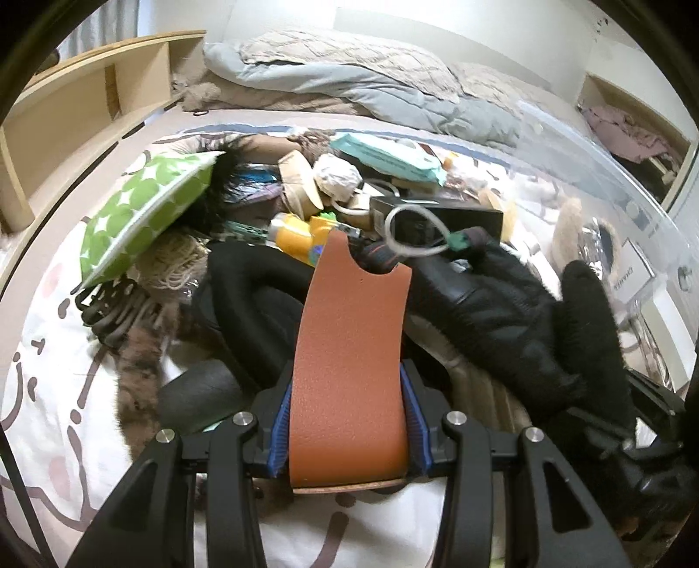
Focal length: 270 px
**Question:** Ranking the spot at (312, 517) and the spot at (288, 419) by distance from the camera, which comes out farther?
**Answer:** spot at (312, 517)

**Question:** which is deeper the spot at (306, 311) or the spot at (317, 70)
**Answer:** spot at (317, 70)

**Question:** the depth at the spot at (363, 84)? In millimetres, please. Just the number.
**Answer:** 574

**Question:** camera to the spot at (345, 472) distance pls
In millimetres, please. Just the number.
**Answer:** 77

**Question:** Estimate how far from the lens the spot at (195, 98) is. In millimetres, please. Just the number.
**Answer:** 528

